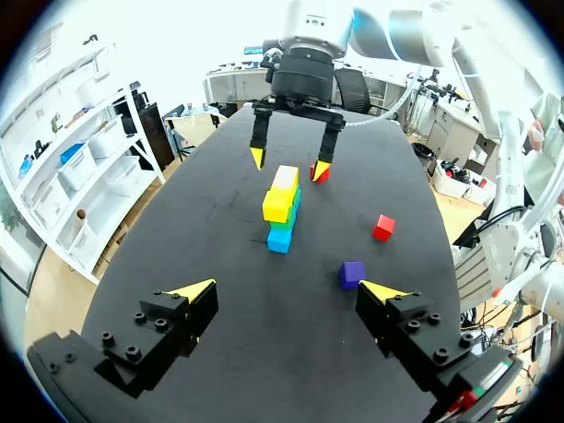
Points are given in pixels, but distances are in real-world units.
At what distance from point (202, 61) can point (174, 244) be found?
10.363 ft

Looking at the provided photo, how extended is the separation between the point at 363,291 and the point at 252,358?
19.6 cm

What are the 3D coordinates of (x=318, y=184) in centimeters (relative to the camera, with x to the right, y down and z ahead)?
(7.8, -5.7, 40.7)

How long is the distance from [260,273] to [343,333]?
0.15 m

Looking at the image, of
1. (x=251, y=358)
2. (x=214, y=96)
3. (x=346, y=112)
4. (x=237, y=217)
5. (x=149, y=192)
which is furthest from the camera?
(x=214, y=96)

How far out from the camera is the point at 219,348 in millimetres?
204

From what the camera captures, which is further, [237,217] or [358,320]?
[237,217]

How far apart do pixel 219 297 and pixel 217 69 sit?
3141 mm

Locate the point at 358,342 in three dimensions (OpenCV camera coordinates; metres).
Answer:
(0.102, 0.177, 0.203)

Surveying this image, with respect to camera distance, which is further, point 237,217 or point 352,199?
point 352,199

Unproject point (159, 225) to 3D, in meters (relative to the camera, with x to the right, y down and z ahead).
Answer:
(-0.253, 0.028, 0.345)

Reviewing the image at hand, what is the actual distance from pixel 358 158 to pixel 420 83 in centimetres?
231.6

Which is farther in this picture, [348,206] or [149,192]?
[149,192]

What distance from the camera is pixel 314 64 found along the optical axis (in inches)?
7.25

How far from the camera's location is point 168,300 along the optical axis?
0.07 m

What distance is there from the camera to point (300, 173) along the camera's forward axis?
0.43 metres

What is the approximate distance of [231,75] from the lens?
2737 mm

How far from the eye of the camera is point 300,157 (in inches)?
18.82

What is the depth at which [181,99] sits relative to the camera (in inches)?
81.64

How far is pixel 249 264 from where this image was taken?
291mm

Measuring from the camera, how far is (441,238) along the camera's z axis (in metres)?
0.30

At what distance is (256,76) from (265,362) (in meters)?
3.56

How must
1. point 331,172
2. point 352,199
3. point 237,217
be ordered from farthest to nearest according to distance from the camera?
point 331,172 > point 352,199 > point 237,217
